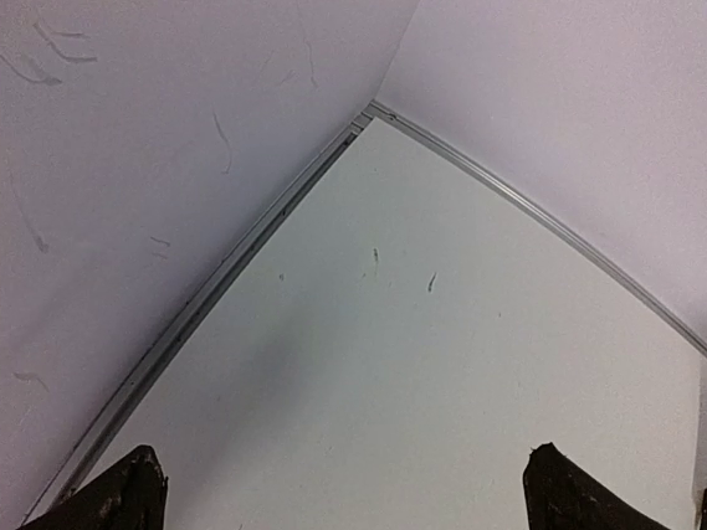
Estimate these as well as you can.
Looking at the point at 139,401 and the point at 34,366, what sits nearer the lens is the point at 34,366.
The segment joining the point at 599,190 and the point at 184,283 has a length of 526 mm.
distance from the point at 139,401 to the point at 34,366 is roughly 124 mm
